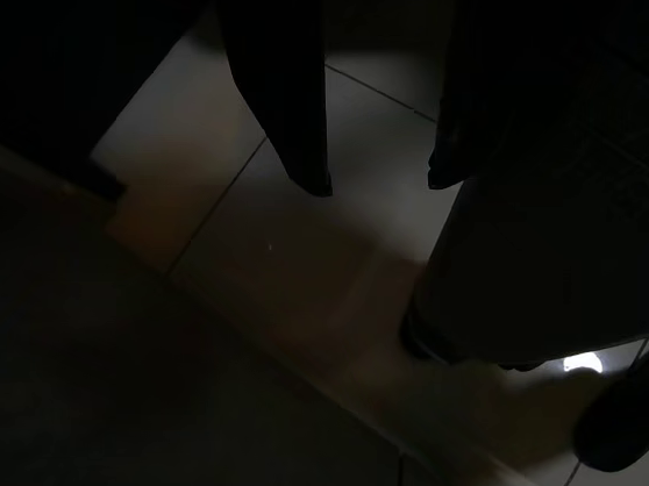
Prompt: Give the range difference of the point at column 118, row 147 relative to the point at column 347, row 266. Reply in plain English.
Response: About 0.119m.

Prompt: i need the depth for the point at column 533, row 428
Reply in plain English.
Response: The depth is 0.529m.

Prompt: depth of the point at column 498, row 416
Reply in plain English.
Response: The depth is 0.537m.

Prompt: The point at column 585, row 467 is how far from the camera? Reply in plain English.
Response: About 0.510m from the camera.

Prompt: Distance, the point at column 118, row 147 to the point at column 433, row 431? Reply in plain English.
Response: ~0.617m

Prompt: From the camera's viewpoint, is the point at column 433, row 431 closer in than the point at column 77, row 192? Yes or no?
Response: yes

